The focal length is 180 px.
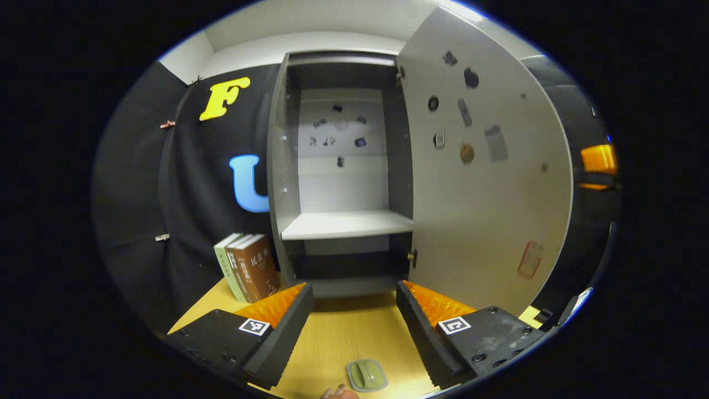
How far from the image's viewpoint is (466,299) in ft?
0.698

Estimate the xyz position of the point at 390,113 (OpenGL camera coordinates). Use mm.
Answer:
(141, 380, -579)

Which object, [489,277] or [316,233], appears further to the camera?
[316,233]

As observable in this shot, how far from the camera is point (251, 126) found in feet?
2.332

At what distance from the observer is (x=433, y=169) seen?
0.331 m

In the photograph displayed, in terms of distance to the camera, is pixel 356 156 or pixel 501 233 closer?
pixel 501 233

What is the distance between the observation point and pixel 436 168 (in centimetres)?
32.0

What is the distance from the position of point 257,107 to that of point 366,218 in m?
0.836

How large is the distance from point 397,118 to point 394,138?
86mm

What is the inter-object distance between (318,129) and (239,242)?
562 mm

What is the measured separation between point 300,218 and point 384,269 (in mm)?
337

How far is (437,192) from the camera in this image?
1.053 feet

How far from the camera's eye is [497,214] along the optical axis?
17.6 centimetres

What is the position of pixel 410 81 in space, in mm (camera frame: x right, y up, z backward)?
(151, 361, -346)

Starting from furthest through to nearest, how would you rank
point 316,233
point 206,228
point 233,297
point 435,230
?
1. point 206,228
2. point 233,297
3. point 316,233
4. point 435,230

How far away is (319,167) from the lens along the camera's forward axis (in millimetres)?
672

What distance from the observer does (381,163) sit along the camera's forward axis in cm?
69.1
